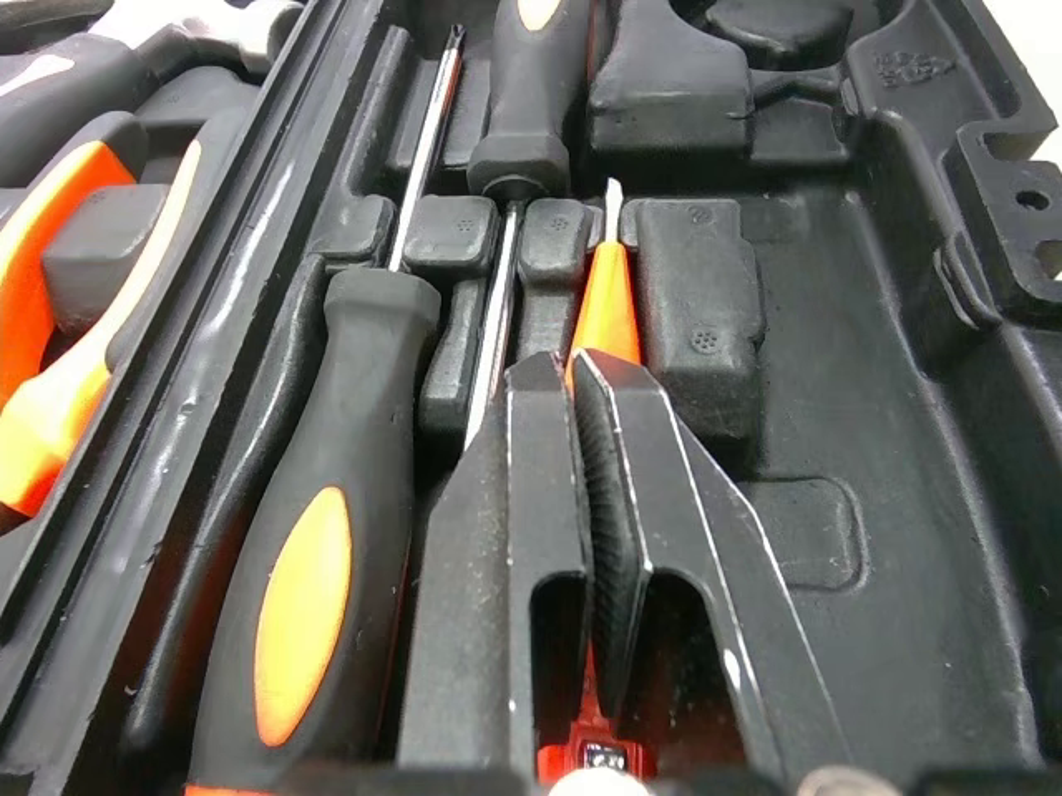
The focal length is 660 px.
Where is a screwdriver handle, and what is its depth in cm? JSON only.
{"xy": [540, 58], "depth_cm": 14.9}
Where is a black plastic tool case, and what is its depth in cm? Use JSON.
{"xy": [880, 347], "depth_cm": 12.3}
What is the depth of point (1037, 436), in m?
0.096
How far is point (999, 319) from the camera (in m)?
0.104
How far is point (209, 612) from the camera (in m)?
0.099
